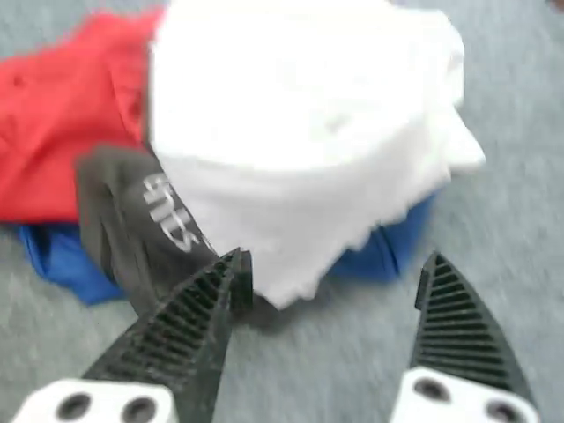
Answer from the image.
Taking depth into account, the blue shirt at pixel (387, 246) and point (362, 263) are 19 mm apart.
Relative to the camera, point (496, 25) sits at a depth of 335 mm.
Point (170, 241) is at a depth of 195 mm.
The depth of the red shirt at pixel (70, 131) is 217 mm.
